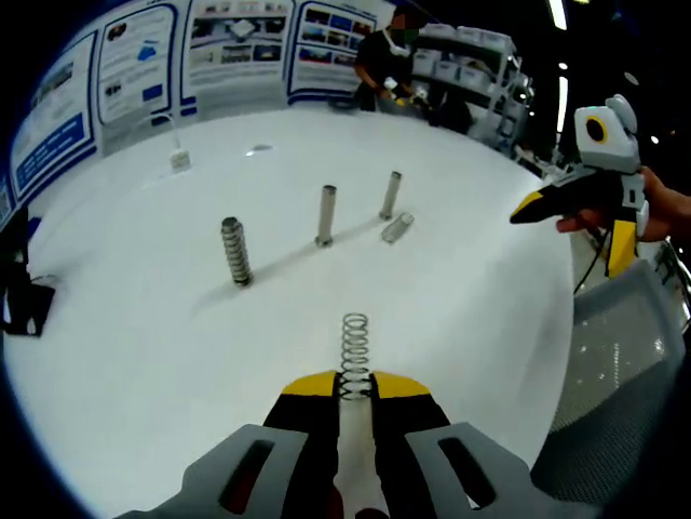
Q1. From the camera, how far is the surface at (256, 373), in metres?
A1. 0.121 m

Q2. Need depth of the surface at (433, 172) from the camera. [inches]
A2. 17.2 in

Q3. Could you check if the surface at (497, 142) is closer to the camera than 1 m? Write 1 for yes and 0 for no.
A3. 0

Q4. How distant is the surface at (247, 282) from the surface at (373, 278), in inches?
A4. 4.1 in

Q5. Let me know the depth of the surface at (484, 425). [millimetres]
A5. 109 mm

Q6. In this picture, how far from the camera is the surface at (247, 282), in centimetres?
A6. 16.7 cm

